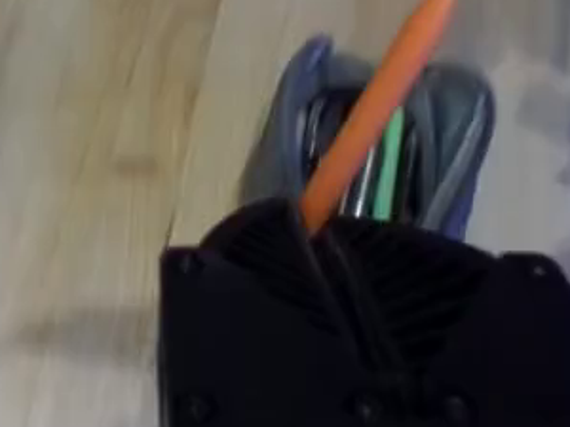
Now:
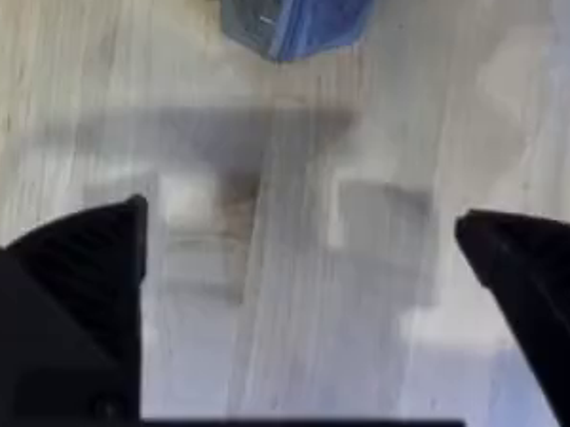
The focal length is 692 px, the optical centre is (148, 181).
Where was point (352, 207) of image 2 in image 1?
out of view
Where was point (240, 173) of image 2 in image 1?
out of view
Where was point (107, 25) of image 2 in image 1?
[118, 410]
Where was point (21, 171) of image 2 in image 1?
out of view
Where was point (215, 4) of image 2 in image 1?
hidden
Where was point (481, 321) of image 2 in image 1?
out of view
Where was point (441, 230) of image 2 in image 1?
out of view
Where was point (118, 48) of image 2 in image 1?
out of view
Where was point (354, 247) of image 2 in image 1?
out of view
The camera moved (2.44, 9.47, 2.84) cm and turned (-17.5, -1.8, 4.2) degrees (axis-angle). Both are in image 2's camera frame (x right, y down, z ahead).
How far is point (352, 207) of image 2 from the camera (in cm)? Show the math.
Same point in image 1: out of view, so can't triangulate
Depth ≈ 37.8 cm
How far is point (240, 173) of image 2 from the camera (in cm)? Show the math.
Same point in image 1: out of view, so can't triangulate
Depth ≈ 38.4 cm
